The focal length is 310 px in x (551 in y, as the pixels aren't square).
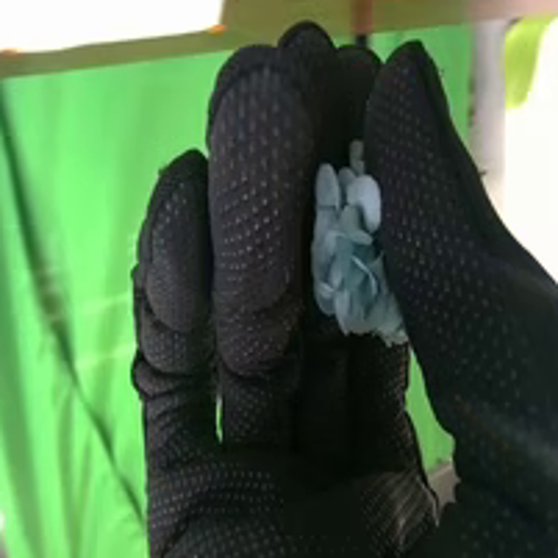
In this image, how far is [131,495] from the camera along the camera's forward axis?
120.3cm

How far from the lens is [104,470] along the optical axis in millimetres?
1167

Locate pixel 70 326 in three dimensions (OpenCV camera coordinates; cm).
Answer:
(-71.7, 9.1, 109.1)

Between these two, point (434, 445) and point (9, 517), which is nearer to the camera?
point (9, 517)

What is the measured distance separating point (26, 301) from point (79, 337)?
16.9cm

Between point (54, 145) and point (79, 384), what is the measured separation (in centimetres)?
46.4

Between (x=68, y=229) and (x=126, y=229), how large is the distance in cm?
17.9

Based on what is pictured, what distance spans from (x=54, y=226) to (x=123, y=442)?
1.619 ft

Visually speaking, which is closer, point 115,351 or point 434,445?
point 115,351

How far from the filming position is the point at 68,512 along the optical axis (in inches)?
46.19

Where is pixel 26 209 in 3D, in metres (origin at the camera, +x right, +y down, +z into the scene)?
(-0.831, -0.129, 1.040)

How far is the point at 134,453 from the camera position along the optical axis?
1203mm

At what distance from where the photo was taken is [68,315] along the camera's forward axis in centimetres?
108.7

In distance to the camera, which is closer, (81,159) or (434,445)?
(81,159)

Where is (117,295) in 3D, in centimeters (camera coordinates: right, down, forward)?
(-57.7, 3.3, 113.5)

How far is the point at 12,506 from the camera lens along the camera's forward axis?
112.5 cm

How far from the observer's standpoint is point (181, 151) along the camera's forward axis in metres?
1.136

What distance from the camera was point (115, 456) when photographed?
1.178 metres

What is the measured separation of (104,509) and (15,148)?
2.499 ft

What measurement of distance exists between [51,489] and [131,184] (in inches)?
27.12

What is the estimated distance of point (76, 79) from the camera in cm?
102.8
